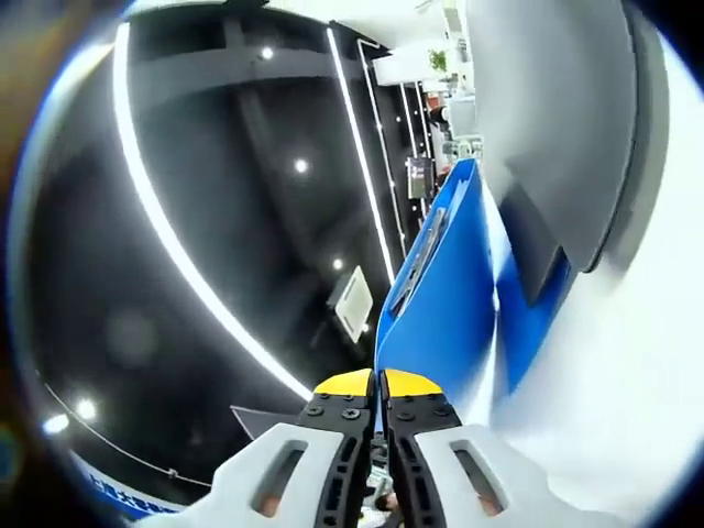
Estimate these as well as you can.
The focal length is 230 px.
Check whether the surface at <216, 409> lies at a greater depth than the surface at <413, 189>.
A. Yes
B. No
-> B
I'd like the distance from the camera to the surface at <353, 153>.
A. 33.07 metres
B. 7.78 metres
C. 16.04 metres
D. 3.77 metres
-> D
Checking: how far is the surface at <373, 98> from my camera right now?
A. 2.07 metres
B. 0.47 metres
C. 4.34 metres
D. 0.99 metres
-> C
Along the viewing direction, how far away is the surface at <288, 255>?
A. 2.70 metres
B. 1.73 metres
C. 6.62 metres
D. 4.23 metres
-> A
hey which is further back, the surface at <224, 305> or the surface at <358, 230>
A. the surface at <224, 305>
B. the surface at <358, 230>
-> B
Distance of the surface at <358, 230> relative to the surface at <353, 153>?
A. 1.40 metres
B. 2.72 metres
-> A
